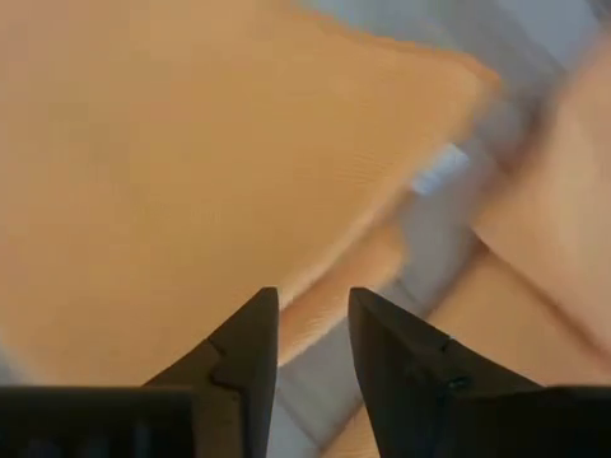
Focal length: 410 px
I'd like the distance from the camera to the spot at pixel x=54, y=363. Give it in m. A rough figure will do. It's about 0.17 meters away.
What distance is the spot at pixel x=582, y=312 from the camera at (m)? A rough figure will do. I'd estimate 0.18 meters.
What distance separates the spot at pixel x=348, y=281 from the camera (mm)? Close to 173 millimeters.
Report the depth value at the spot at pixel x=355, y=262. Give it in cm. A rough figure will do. Around 17 centimeters.
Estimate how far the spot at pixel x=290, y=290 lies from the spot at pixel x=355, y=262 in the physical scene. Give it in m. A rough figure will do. Around 0.03 meters.
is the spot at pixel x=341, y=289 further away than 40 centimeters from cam no
